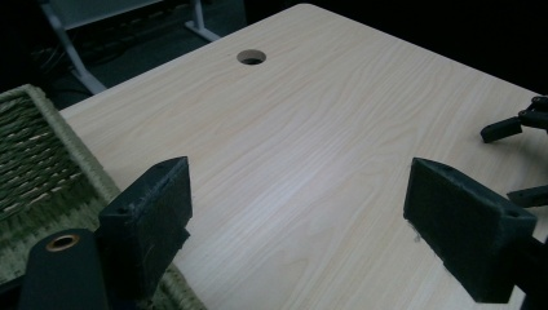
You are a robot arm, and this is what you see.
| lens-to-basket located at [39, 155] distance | 258 mm |
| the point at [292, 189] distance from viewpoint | 309 mm |
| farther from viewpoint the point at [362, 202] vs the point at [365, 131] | the point at [365, 131] |
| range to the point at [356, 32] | 547 mm |
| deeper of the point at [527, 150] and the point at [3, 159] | the point at [527, 150] |
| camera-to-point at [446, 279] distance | 255 mm |
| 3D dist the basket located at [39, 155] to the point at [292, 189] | 247 mm |
